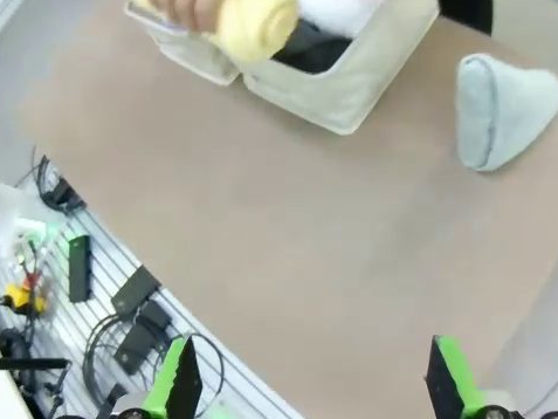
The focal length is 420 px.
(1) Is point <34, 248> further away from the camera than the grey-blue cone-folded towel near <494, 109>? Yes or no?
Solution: Yes.
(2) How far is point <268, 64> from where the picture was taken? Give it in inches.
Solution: 20.2
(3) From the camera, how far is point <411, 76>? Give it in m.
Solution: 0.581
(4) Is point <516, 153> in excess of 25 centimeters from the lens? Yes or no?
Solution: Yes.
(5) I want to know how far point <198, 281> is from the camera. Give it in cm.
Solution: 61.0
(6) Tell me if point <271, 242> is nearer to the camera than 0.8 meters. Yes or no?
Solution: Yes.
